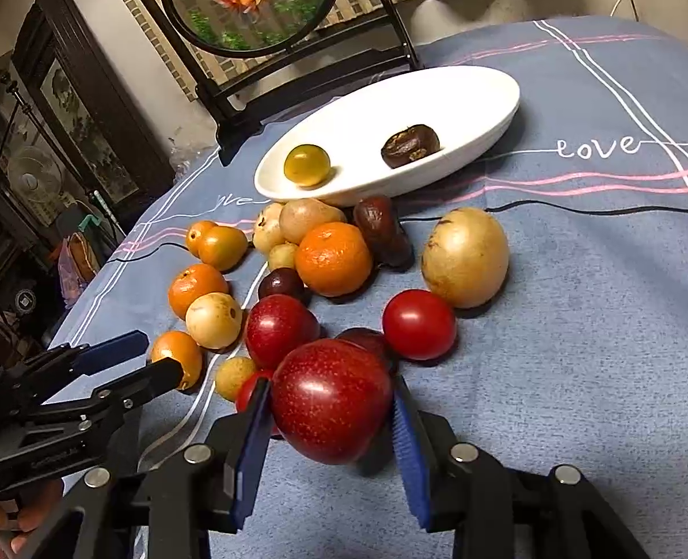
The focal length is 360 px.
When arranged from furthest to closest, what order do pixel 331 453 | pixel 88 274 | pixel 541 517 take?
pixel 88 274 → pixel 331 453 → pixel 541 517

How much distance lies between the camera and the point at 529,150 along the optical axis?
0.721 feet

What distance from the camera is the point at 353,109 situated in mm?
388

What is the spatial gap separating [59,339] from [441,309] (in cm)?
50.8

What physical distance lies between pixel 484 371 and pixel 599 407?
51mm

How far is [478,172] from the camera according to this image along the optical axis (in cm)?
22.8

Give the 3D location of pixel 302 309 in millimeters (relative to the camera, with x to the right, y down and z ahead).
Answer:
(-21, 15, 175)

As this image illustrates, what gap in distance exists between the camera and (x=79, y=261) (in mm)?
1631

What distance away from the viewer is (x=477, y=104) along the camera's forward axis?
0.286m

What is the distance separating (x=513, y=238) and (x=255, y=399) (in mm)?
151

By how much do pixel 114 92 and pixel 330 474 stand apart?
1.776 metres

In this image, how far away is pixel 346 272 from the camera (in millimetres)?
192

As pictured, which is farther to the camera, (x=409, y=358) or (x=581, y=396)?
(x=409, y=358)

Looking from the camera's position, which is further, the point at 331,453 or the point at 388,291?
the point at 388,291

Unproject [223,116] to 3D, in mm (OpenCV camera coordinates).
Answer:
(-214, -295, 563)

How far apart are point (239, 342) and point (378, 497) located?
14.2 cm

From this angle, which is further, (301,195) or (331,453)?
(301,195)

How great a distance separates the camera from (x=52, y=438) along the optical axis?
101 millimetres

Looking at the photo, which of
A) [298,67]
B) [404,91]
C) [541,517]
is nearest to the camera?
[541,517]

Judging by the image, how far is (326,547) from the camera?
0.351 ft

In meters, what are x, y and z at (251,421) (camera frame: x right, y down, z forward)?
(-0.025, 0.039, 0.090)

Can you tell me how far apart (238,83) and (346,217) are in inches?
17.56

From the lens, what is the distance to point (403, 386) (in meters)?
0.116
